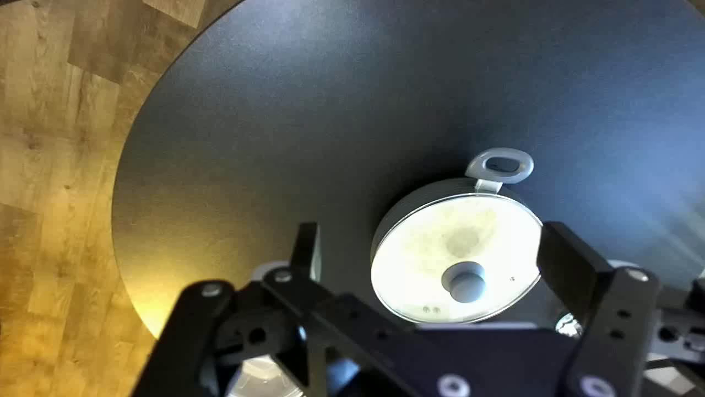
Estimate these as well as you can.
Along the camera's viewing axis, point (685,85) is 54 cm out.
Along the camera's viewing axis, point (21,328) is 190 cm out.
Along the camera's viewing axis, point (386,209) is 63 cm out.
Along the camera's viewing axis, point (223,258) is 67 cm out.
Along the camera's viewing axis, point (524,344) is 9 cm out.
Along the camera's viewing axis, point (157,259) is 66 cm out.
